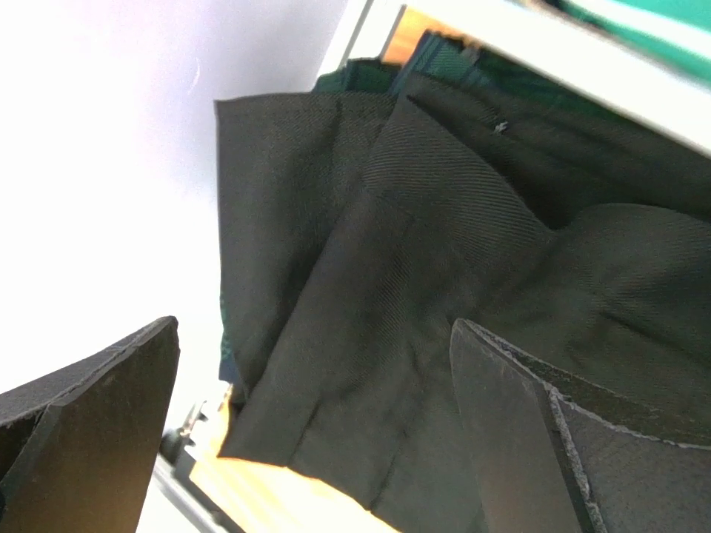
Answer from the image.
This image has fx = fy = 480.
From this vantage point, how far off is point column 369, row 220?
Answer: About 17.6 centimeters
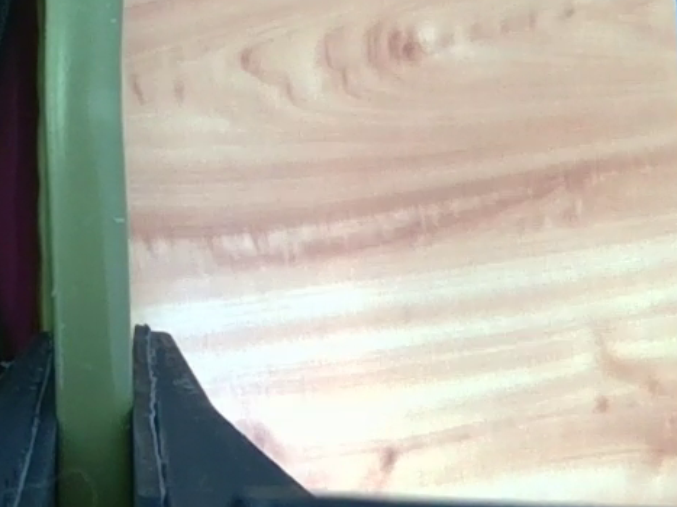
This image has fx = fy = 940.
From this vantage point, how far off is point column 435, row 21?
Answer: About 29.5 centimeters
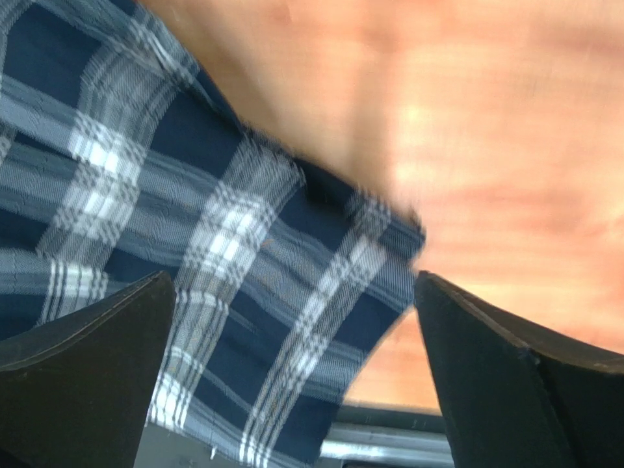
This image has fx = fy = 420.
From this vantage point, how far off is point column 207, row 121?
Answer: About 23.6 centimeters
